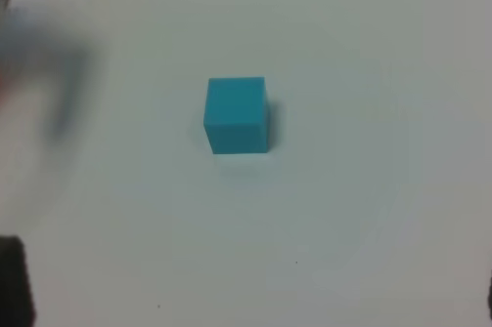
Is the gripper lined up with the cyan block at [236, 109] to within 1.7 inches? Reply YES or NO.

NO

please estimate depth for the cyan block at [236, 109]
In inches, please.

16.0

